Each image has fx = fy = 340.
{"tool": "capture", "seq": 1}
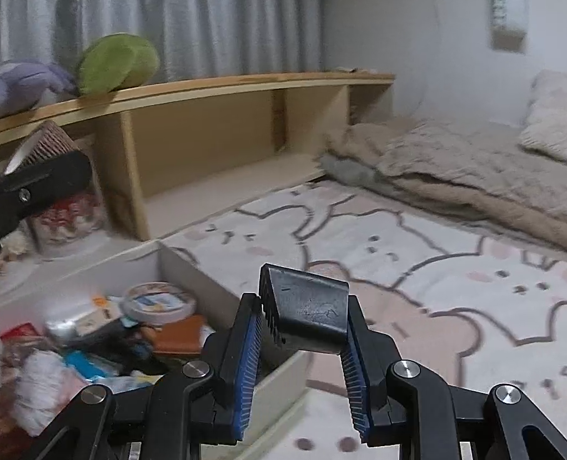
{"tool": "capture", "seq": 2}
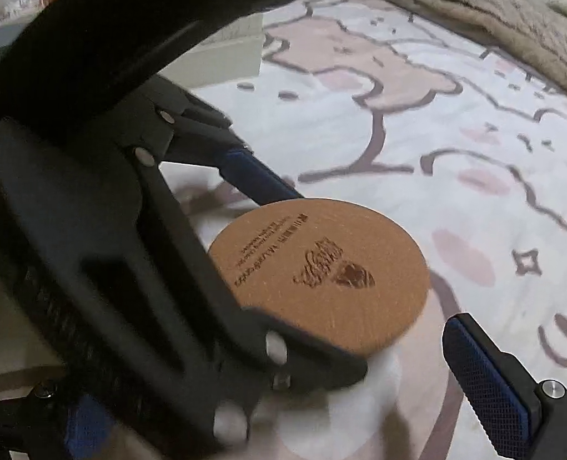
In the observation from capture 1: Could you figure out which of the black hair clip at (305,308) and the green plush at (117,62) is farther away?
The green plush, I'd say.
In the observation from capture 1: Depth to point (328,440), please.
I'd estimate 30.9 cm.
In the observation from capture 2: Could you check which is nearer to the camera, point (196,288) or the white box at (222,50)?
That's point (196,288).
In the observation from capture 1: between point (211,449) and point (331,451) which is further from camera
Looks like point (331,451).
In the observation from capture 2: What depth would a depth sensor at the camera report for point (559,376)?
About 12.7 cm from the camera.
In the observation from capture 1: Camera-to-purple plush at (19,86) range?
Somewhere near 32.9 cm.
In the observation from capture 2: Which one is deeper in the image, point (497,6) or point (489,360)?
That's point (497,6).
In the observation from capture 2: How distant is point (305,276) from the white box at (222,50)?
Close to 26.2 cm.
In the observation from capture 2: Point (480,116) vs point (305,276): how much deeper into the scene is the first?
Roughly 20.9 cm.
